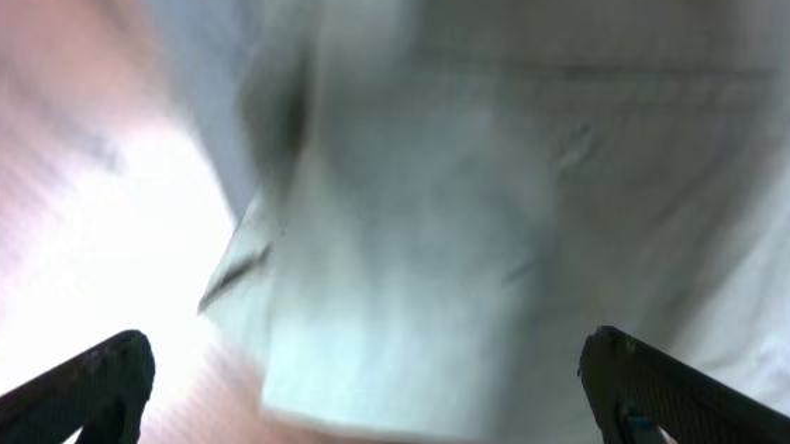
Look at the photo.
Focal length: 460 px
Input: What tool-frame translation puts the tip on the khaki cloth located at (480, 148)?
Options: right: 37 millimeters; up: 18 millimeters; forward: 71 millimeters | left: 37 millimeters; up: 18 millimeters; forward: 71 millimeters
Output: right: 37 millimeters; up: 18 millimeters; forward: 71 millimeters
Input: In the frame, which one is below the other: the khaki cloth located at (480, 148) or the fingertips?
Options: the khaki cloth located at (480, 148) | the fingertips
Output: the fingertips
